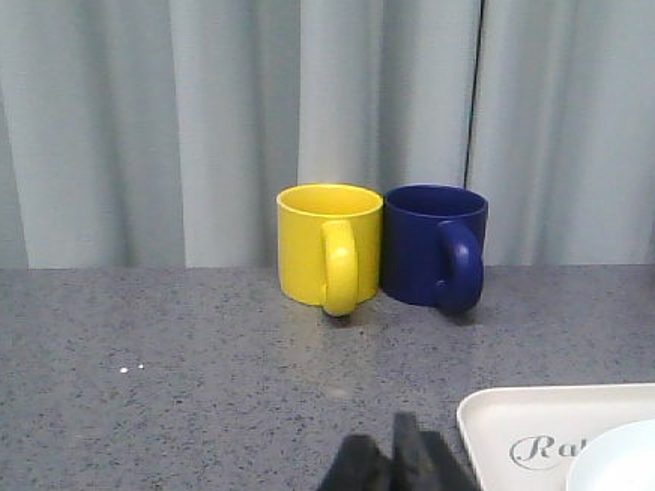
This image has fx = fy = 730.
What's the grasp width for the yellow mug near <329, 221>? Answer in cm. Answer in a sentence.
Edge to edge, the yellow mug near <329, 221> spans 8.4 cm.
